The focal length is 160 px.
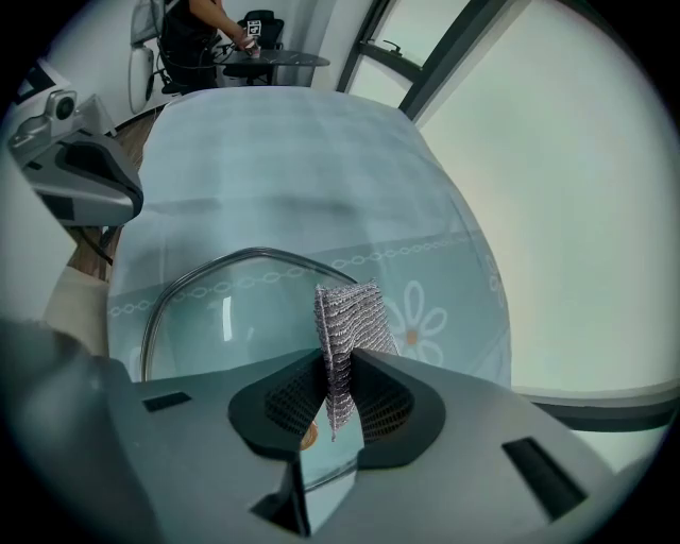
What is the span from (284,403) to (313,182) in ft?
0.829

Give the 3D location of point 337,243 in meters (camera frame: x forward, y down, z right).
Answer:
(0.206, -0.035, -0.001)

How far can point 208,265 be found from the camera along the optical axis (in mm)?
147

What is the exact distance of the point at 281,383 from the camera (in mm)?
61

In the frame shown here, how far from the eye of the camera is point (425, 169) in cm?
34.1

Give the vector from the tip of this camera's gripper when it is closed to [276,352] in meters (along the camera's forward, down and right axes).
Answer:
(0.046, 0.032, -0.057)

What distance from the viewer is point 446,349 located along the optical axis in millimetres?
219

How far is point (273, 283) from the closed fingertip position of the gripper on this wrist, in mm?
98

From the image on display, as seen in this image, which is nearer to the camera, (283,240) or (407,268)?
(283,240)

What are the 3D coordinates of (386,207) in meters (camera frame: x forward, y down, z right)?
(0.251, -0.106, 0.080)

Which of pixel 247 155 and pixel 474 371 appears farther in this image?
pixel 474 371

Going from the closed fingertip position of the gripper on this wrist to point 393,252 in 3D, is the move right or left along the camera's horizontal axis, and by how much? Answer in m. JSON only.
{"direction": "right", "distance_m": 0.090}

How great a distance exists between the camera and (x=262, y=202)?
0.189m

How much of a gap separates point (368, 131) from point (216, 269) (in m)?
0.428

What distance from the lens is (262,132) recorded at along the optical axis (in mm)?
222

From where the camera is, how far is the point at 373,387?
0.249 feet

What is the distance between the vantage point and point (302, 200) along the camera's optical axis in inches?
8.16

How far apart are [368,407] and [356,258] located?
16.3 cm

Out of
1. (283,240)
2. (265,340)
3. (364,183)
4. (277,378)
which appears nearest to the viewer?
(277,378)

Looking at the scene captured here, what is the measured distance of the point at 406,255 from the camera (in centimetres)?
23.8

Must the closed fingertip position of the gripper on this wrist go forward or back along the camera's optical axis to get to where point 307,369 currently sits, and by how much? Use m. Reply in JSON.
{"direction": "back", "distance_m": 0.026}

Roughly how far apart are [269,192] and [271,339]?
0.184m

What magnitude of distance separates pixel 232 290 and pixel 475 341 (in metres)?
0.415

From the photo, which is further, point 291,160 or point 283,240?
point 291,160

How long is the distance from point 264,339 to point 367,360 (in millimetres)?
117

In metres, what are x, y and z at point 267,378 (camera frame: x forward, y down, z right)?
(0.062, 0.049, -0.032)

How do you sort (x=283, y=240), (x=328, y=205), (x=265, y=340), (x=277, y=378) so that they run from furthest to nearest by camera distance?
(x=328, y=205) > (x=283, y=240) > (x=265, y=340) > (x=277, y=378)
